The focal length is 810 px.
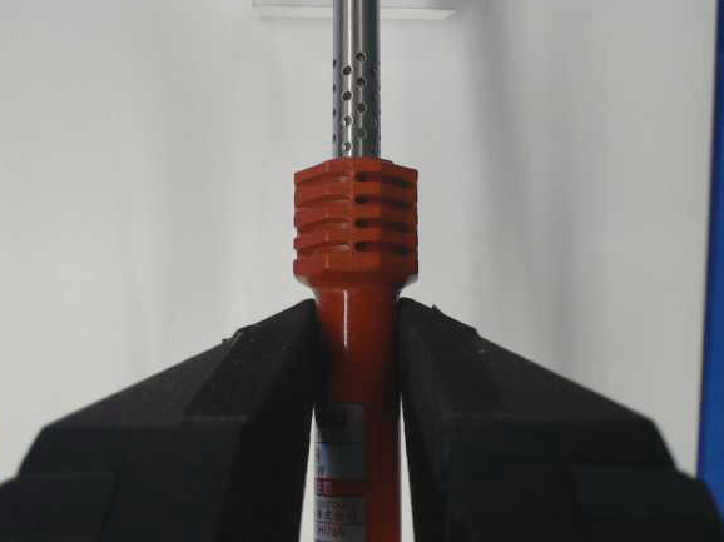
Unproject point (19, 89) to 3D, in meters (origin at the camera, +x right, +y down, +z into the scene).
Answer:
(-0.095, -0.050, 0.226)

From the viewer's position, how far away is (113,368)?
23.9 cm

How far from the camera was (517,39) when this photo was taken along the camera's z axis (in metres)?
0.245

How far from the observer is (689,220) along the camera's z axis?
26.1cm

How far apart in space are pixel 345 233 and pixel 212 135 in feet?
0.326

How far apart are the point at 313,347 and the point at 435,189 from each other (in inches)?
4.32

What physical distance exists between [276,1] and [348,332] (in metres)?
0.109

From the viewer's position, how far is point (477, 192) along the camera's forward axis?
24.9cm

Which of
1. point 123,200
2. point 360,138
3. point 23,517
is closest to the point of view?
point 23,517

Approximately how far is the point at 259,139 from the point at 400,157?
0.137 ft

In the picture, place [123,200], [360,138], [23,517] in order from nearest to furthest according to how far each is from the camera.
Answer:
1. [23,517]
2. [360,138]
3. [123,200]

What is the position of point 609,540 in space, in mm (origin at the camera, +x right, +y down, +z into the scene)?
(21, 23, 69)

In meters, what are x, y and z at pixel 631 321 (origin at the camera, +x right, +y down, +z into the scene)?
(0.087, 0.016, 0.262)

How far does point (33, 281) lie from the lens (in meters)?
0.233

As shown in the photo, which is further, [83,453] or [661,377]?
[661,377]

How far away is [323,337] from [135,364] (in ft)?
0.350

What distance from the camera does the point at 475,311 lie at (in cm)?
25.3

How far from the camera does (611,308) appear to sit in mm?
260

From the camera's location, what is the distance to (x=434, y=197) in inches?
9.71

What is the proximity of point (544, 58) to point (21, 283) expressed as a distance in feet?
0.548

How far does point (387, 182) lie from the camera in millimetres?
154

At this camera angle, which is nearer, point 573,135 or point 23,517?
point 23,517

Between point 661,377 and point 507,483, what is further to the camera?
point 661,377
